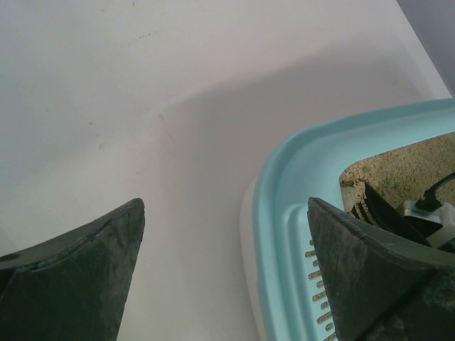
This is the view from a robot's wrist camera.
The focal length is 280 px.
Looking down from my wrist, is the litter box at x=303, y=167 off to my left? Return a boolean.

false

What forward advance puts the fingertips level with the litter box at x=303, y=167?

5 cm

